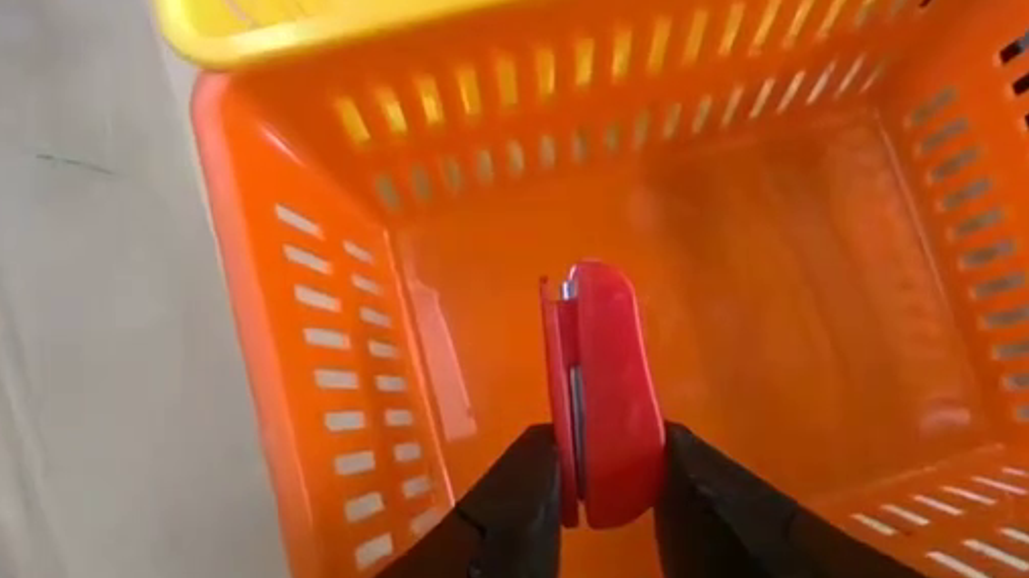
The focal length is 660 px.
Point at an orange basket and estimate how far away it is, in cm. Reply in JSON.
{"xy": [376, 256], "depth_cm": 14.1}
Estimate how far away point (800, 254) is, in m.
0.15
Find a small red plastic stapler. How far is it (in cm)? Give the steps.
Location: (597, 386)
Edge pixels: (593, 263), (617, 525)
Span in the image = √((617 − 593)² + (525 − 263)²) = 263 px
True span ≈ 3.8 cm
Distance = focal length × true span / span in the image = 660 × 3.8 / 263 = 9.5 cm
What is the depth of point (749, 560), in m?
0.07
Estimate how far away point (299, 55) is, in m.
0.10
